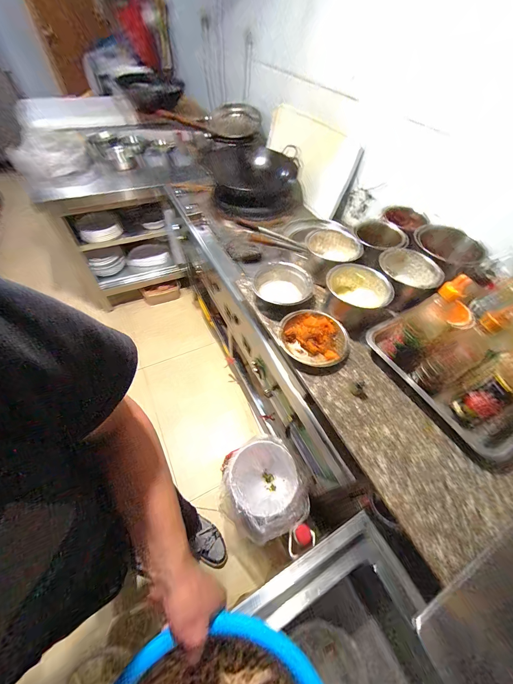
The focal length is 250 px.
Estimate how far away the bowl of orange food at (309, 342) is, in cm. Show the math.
Edges: (278, 337), (348, 337)
True span ≈ 18.2 cm
Apparent span = 348 - 278 = 70 px
Distance from the camera = focal length × true span / apparent span = 250 × 18.2 / 70 = 65.0 cm
